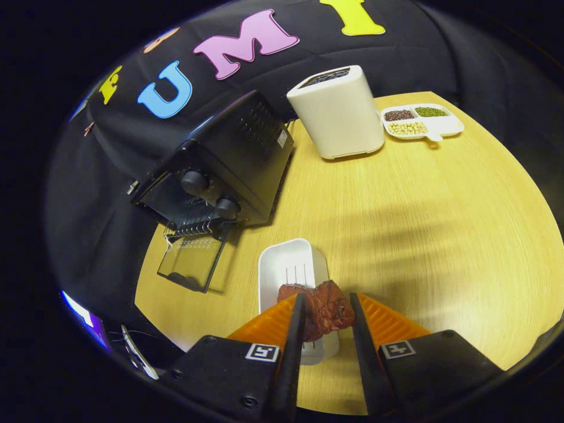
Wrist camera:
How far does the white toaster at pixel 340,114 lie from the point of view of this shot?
240 mm
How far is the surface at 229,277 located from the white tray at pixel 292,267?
135 mm
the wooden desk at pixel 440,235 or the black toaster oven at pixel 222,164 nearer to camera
the wooden desk
